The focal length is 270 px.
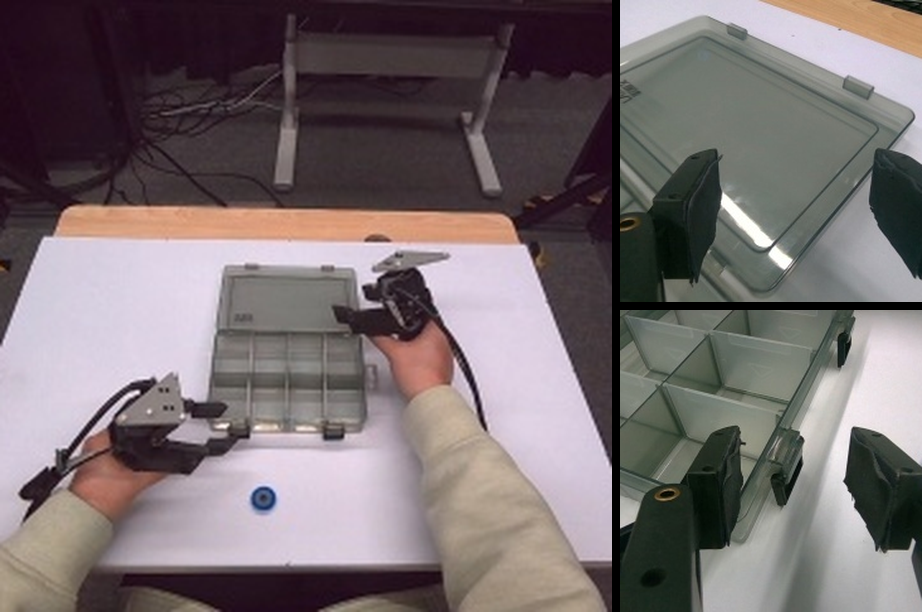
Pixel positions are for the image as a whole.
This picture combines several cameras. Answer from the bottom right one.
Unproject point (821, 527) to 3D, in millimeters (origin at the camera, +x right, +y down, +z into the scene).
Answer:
(25, 32, 132)

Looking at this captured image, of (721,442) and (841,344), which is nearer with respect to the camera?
(721,442)

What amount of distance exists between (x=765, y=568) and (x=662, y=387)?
0.100 m

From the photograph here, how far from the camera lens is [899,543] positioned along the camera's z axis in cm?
7.1

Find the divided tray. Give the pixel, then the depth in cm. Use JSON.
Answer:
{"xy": [665, 398], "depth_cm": 14.1}

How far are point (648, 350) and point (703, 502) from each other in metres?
0.167

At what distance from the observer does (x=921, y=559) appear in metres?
0.061

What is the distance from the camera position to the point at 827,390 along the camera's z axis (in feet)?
0.625

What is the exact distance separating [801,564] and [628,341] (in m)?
0.178

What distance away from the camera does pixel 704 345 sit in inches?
6.31

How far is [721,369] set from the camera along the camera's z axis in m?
0.179

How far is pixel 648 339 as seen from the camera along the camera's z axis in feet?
0.599

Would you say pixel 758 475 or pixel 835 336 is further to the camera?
pixel 835 336

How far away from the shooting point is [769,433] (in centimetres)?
13.1

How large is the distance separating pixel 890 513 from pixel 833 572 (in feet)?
0.204

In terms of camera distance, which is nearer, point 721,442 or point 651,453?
point 721,442

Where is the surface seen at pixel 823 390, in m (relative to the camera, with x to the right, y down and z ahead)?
(0.037, -0.049, 0.191)

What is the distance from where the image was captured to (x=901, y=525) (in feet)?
0.226

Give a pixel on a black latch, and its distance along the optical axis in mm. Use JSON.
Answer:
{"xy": [786, 475], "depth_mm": 118}
